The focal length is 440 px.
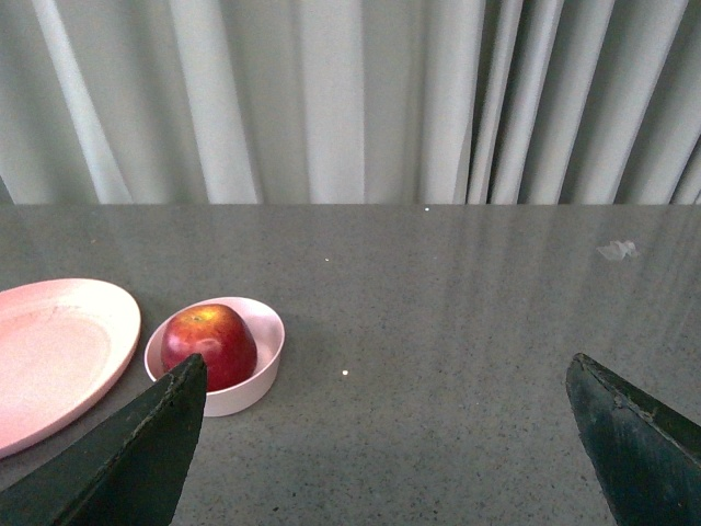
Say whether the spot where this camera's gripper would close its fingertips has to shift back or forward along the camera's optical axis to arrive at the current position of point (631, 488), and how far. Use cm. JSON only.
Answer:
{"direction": "back", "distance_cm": 2.1}

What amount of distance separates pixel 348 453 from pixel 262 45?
545 millimetres

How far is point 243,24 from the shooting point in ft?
1.95

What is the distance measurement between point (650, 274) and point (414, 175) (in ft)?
1.19

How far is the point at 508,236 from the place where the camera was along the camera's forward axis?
636 mm

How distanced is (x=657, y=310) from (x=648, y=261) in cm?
11.4

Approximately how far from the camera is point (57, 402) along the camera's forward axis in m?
0.38

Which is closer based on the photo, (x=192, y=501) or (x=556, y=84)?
(x=192, y=501)

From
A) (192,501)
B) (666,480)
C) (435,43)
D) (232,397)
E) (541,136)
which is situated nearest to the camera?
(666,480)

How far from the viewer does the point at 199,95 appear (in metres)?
0.63

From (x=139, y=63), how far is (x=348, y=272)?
0.44 meters

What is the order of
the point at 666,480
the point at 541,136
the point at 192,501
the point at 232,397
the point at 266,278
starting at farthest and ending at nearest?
the point at 541,136
the point at 266,278
the point at 232,397
the point at 192,501
the point at 666,480

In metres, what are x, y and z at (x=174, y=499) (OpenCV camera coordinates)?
(-0.035, 0.046, 0.086)

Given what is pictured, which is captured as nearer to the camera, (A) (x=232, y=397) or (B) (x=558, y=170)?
(A) (x=232, y=397)

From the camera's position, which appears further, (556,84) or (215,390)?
(556,84)

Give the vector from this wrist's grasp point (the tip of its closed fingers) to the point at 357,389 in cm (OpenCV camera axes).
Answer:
(-0.2, 8.7, 29.4)

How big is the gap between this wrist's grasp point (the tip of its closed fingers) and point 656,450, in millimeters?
52

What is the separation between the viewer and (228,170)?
0.70 m

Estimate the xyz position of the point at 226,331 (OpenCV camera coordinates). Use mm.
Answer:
(-102, 52, 358)

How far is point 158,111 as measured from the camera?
26.60 inches

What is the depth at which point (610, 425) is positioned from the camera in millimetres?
84

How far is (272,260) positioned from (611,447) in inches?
20.51

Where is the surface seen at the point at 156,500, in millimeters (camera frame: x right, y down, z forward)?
(-36, 43, 79)

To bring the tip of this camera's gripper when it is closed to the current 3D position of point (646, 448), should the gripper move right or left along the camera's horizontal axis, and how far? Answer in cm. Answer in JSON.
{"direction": "right", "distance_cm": 4.4}

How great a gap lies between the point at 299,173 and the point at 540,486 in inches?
21.83

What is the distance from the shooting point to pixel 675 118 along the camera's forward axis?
63.1 cm

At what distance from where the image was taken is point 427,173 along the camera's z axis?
0.70 meters
